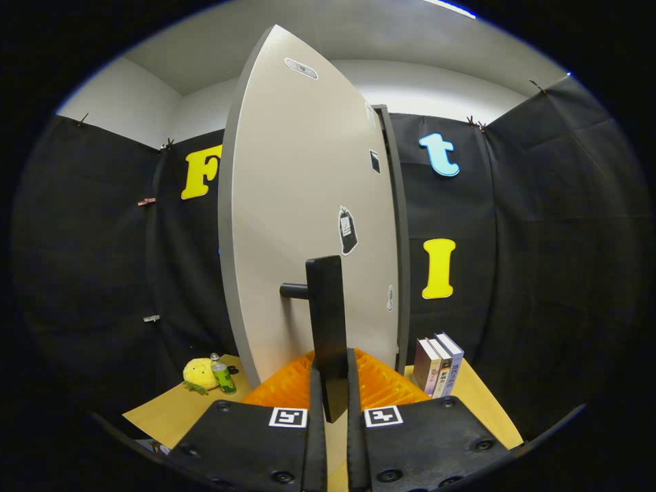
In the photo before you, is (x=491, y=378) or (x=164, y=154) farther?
(x=164, y=154)

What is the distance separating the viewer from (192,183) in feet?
2.900

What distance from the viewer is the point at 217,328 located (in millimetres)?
851

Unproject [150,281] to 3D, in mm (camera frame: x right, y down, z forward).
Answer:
(-862, 185, 819)

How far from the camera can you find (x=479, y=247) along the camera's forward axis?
2.801 ft

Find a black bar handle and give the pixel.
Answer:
(329, 322)

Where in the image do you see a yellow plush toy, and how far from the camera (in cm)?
(200, 374), 56.5 cm

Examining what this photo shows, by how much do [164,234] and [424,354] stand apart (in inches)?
46.01

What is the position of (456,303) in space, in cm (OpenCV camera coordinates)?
(58.6, 29.6, 87.6)

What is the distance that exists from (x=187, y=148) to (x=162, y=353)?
3.960 ft

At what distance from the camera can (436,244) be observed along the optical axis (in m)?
0.890

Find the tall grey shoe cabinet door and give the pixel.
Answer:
[303,219]

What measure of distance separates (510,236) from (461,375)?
0.714m

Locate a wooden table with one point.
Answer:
[181, 417]

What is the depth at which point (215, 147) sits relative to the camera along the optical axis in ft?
2.909

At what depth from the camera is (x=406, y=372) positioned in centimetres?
65.7

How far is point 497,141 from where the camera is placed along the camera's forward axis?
75.0cm

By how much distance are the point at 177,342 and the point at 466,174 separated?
1.688 metres

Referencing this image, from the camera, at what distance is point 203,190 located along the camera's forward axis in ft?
2.887
